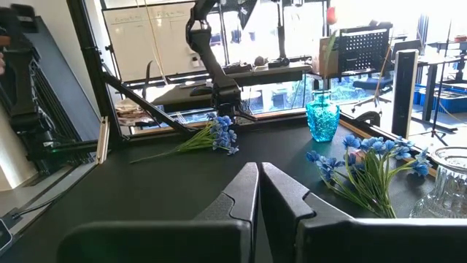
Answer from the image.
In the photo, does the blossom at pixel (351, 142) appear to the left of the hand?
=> No.
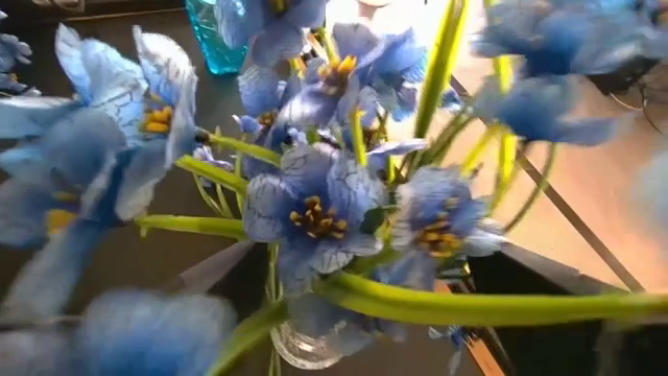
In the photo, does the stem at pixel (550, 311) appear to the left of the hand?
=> No.
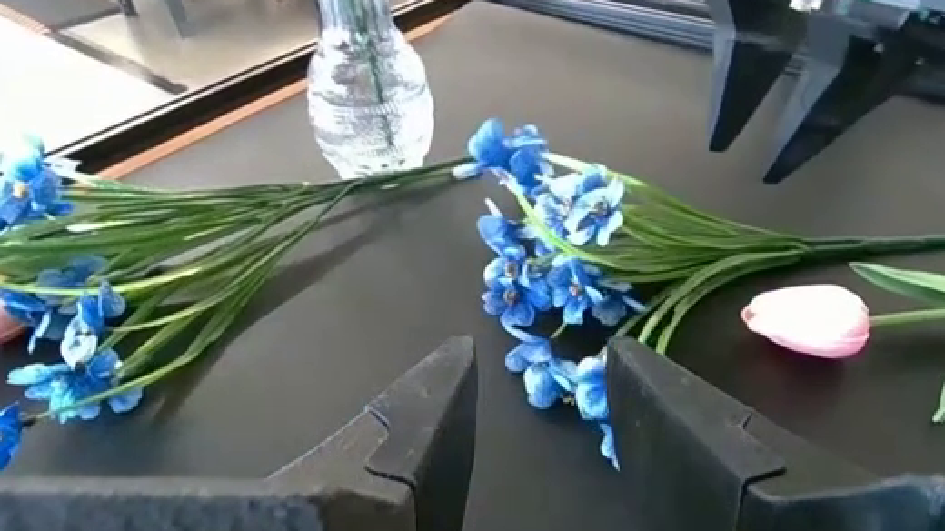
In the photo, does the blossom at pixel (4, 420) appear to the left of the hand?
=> Yes.
